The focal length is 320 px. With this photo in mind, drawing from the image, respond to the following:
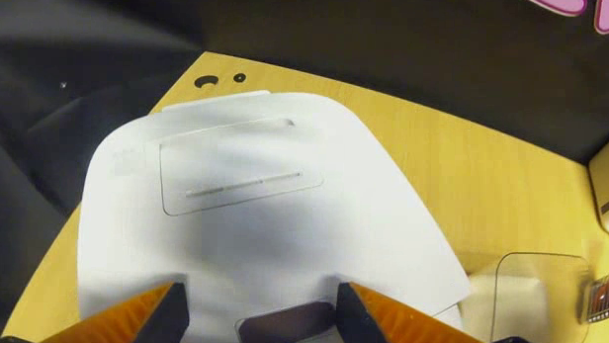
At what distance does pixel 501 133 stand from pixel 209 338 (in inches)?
26.57

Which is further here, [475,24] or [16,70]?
[16,70]

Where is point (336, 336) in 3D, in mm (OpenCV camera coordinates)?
(21, 104, 154)

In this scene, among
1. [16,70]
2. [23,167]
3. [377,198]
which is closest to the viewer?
[377,198]

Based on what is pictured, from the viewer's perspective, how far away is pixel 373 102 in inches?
22.66

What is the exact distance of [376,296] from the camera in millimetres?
140

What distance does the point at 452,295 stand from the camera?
0.571ft

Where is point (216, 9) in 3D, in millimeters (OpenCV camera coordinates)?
(-134, -294, 430)

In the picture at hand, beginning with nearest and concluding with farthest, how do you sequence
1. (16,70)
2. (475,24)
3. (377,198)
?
(377,198)
(475,24)
(16,70)

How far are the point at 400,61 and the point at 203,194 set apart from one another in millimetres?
408

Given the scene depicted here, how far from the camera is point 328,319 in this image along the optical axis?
6.33 inches

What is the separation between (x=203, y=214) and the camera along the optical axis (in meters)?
0.202

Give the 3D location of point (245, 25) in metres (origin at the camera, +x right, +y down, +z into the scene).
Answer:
(-0.091, -0.273, 0.463)

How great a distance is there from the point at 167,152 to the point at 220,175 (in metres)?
0.053

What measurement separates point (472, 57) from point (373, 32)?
162 millimetres

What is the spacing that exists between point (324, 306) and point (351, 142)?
5.93 inches

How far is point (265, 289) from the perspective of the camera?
0.562 feet

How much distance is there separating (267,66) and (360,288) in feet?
1.786

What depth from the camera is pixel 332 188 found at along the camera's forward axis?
0.227m

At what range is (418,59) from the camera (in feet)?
1.487

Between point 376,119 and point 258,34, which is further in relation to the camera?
point 376,119

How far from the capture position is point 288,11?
413mm

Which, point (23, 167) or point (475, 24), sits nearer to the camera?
point (475, 24)
